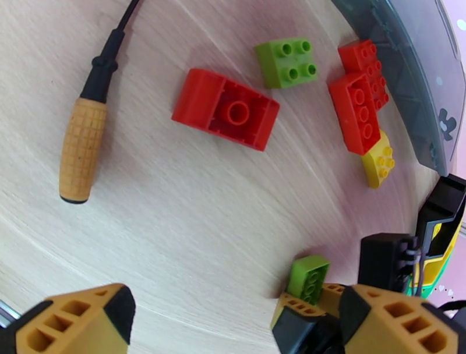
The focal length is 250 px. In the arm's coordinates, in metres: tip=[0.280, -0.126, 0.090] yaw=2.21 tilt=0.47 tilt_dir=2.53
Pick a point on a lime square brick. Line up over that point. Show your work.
Lime square brick: at (285, 59)
Going straight down, the gripper lands at: (183, 217)
Gap right in the image ~ 0.063 m
Gap up in the image ~ 0.103 m
Image right, in the arm's axes = (cos(yaw), sin(yaw)) = (cos(2.21), sin(2.21)) = (-0.597, 0.803)
Image up, in the arm's axes = (-sin(yaw), cos(yaw)) = (-0.803, -0.597)
Move = gap right * image right + gap up * image up = 0.063 * (-0.597, 0.803) + 0.103 * (-0.803, -0.597) = (-0.120, -0.011) m
New position = tip + move = (0.280, -0.126) + (-0.120, -0.011) = (0.160, -0.137) m
Distance to move = sqrt((-0.120)**2 + (-0.011)**2) = 0.121 m
Already lined up (within 0.02 m)? 0.121 >= 0.02, so no
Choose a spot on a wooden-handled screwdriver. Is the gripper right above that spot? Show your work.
Wooden-handled screwdriver: at (83, 138)
Going straight down, the gripper lands at: (183, 217)
Gap right in the image ~ -0.055 m
Gap up in the image ~ 0.062 m
Image right, in the arm's axes = (cos(yaw), sin(yaw)) = (cos(2.21), sin(2.21)) = (-0.597, 0.803)
Image up, in the arm's axes = (-sin(yaw), cos(yaw)) = (-0.803, -0.597)
Move = gap right * image right + gap up * image up = -0.055 * (-0.597, 0.803) + 0.062 * (-0.803, -0.597) = (-0.017, -0.081) m
New position = tip + move = (0.280, -0.126) + (-0.017, -0.081) = (0.263, -0.207) m
Distance to move = sqrt((-0.017)**2 + (-0.081)**2) = 0.083 m
Lined up (within 0.02 m)? 0.083 >= 0.02, so no
